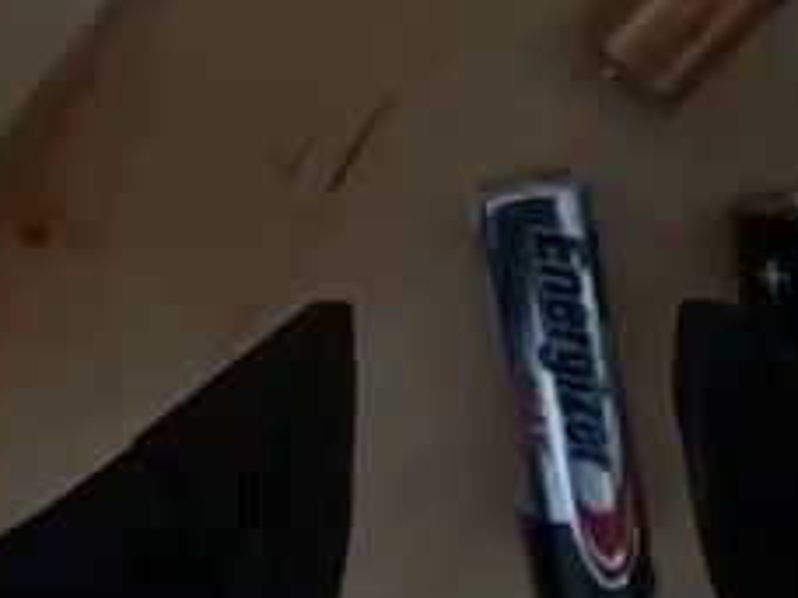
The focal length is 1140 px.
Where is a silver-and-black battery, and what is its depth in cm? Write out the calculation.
Location: (568, 445)
Edges: (518, 411), (622, 394)
Size in the image = sqrt((622 - 518)^2 + (411 - 394)^2) = 105 px
True size ≈ 1.1 cm
Depth = focal length * true size / size in the image = 1140 * 1.1 / 105 = 11.9 cm
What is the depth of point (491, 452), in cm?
12.5
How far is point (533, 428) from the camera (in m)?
0.117
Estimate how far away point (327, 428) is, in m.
0.094
